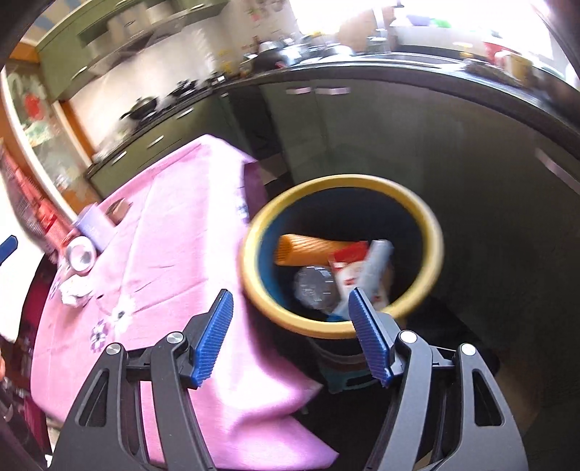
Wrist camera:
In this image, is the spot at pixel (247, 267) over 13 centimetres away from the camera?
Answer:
yes
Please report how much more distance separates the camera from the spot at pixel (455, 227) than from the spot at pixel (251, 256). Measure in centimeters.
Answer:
17.3 centimetres
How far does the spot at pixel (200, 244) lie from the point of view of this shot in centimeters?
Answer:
23.6 centimetres
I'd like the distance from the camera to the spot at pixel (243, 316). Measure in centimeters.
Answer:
20.9 centimetres
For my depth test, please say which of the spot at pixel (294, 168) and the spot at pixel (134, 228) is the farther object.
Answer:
the spot at pixel (294, 168)
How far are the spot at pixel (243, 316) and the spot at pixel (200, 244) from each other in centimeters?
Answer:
9.3 centimetres
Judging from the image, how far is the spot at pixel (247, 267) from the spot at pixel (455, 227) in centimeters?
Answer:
50.5 centimetres
